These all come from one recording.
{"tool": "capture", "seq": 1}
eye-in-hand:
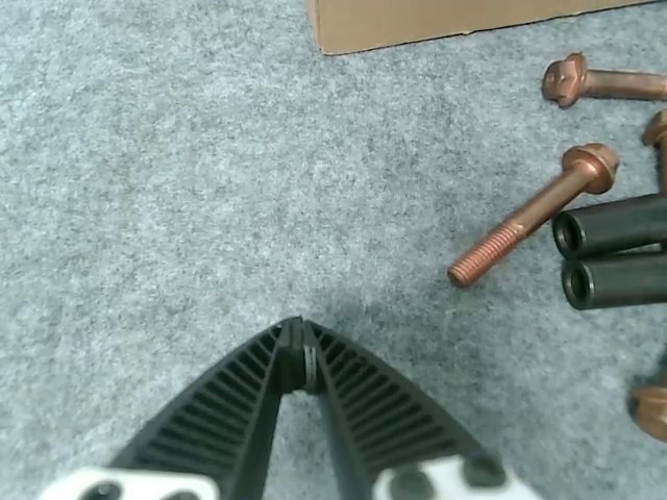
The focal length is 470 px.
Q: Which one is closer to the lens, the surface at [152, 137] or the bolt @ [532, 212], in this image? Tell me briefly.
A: The bolt @ [532, 212], I think.
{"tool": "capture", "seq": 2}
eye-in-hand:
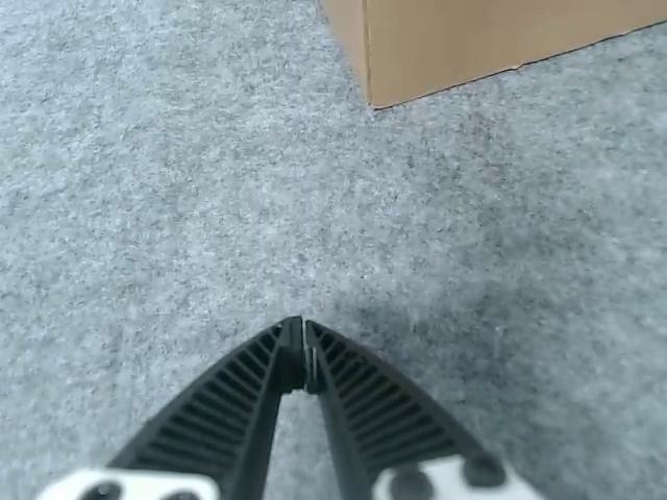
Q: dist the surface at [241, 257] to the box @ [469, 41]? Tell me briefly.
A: roughly 125 millimetres
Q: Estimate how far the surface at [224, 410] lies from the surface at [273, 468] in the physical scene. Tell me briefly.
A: About 71 millimetres.
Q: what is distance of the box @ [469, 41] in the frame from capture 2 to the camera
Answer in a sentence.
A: It's 189 millimetres away.
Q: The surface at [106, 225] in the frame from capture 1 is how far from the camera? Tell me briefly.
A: Close to 180 millimetres.
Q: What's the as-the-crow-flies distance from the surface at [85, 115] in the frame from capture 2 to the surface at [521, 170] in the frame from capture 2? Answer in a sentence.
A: My estimate is 199 millimetres.
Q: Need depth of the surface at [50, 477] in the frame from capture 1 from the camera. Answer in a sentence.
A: That's 148 millimetres.
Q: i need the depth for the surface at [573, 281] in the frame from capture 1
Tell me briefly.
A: Maybe 163 millimetres.
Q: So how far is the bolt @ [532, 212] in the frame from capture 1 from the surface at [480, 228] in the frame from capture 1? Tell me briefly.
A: Straight line: 19 millimetres.
